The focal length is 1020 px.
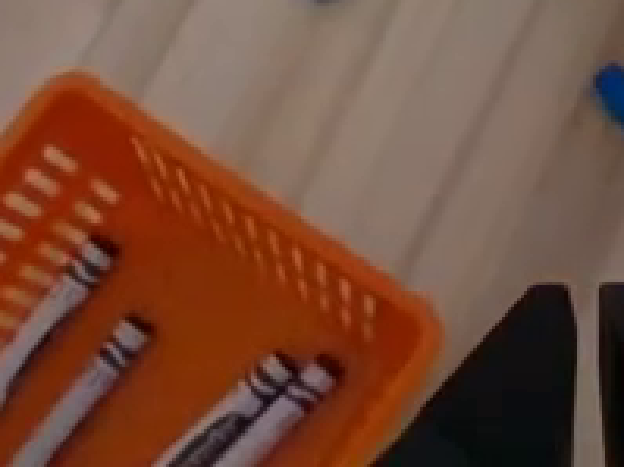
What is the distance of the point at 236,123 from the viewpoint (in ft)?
1.00

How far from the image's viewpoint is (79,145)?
0.27 m

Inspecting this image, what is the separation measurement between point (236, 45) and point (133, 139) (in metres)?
0.06

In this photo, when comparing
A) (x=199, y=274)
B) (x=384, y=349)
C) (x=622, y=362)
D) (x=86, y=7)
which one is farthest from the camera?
(x=86, y=7)

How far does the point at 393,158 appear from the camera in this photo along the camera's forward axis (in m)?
0.30

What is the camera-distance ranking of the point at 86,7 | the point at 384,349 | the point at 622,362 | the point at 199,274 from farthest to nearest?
the point at 86,7 > the point at 199,274 > the point at 384,349 > the point at 622,362

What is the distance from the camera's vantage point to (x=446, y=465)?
6.7 cm

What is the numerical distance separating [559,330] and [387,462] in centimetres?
2.9

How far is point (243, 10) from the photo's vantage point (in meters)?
0.31

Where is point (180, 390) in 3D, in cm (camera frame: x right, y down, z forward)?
(-3.4, 4.2, 28.9)

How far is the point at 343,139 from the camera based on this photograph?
30.0 cm

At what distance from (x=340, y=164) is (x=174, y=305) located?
60 millimetres

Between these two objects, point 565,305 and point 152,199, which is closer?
point 565,305

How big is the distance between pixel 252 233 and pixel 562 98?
102 mm

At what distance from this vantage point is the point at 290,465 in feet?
0.92

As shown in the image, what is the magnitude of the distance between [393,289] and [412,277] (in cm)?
6.0

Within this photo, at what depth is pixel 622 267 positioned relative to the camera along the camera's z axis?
281 millimetres

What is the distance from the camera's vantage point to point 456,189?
292 millimetres

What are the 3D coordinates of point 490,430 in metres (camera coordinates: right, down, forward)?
(0.013, 0.014, 0.071)

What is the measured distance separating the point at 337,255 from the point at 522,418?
162 mm

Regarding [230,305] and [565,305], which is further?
[230,305]

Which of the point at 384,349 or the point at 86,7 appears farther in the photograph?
the point at 86,7

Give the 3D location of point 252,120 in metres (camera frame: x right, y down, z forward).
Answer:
(-0.016, -0.033, 0.305)
